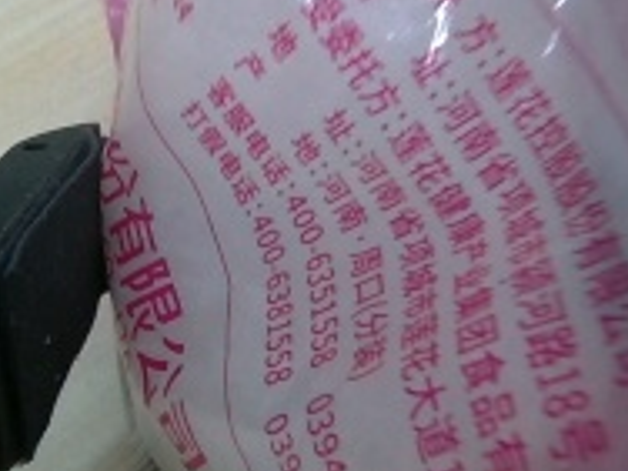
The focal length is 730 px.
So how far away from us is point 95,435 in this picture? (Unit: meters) 0.124 meters
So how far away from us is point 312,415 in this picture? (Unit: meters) 0.067 meters
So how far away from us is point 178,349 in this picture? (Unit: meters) 0.077 meters
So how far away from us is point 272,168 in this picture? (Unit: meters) 0.070 meters
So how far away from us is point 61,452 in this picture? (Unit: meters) 0.123 meters
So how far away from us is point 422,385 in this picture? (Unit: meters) 0.061 meters
